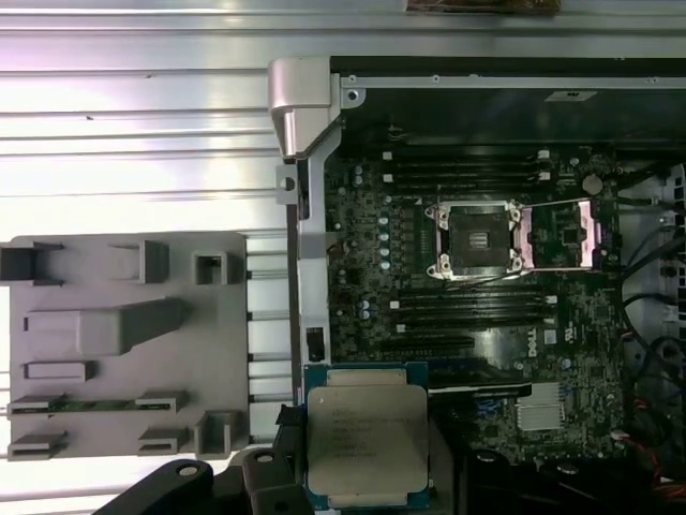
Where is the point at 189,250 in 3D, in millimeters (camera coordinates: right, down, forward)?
(-146, -12, 403)

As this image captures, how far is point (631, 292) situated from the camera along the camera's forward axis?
0.426 metres

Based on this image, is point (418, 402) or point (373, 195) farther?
point (373, 195)

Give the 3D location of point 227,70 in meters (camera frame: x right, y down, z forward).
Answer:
(-0.112, -0.188, 0.412)

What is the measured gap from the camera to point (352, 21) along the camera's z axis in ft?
1.376

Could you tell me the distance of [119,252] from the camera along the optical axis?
39.7 centimetres

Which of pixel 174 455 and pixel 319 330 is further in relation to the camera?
pixel 174 455

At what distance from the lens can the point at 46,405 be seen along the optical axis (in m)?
0.367

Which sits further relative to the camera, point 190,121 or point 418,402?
point 190,121

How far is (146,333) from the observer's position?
0.315 m

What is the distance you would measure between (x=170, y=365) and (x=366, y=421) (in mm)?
309

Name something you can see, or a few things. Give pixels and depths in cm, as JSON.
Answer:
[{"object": "motherboard socket", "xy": [478, 240], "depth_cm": 40.2}]

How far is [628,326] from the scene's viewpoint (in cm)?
40.2

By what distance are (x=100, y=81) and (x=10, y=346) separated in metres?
0.264

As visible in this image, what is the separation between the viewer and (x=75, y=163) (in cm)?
40.1

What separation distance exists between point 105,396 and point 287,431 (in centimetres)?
34.2

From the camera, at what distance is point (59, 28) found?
0.402m

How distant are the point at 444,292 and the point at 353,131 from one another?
6.66 inches
